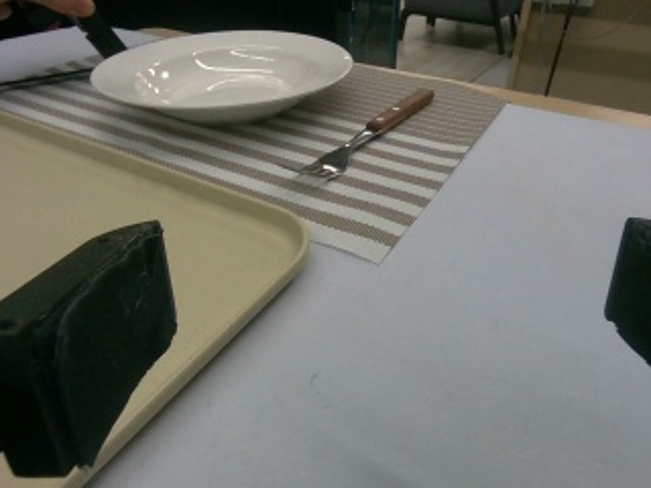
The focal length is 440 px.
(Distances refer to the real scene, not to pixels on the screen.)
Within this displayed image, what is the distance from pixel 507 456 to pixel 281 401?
0.082 meters

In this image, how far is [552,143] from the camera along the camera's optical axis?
329 millimetres

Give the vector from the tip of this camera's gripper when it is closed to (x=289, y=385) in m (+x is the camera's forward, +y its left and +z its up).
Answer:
(0.061, 0.031, -0.048)

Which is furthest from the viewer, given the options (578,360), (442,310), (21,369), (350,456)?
(442,310)

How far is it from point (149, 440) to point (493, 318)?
0.475 ft

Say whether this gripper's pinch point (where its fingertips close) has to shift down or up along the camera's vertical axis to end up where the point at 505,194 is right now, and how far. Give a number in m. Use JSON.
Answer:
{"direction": "up", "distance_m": 0.038}

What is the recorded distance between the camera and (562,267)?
0.217 meters

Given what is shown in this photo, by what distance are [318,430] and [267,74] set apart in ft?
1.197

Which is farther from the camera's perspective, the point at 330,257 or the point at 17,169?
the point at 17,169

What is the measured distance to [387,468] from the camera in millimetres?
144

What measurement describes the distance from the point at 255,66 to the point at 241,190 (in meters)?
0.213

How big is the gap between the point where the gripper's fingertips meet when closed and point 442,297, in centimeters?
10.2

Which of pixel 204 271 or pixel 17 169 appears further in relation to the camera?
pixel 17 169

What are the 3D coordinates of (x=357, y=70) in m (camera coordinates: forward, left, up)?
(0.485, -0.035, 0.192)

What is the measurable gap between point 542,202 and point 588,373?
12.8cm

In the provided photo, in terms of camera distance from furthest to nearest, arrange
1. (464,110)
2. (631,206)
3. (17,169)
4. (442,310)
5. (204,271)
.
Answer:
1. (464,110)
2. (17,169)
3. (631,206)
4. (204,271)
5. (442,310)

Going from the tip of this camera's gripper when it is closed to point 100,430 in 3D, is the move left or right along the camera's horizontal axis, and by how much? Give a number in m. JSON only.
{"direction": "left", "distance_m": 0.049}

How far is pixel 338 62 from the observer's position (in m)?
0.390

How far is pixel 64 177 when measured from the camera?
0.973 ft

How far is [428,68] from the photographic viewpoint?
9.247 ft

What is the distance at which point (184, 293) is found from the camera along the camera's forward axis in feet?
0.685

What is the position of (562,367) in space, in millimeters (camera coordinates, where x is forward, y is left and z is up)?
(170, -95, -49)

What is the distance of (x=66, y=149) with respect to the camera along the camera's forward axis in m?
0.325

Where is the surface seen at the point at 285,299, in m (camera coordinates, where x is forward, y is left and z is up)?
(0.209, 0.018, -0.026)

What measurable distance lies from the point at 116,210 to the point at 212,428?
158 millimetres

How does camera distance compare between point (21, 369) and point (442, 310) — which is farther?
point (442, 310)

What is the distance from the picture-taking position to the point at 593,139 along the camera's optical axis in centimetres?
33.1
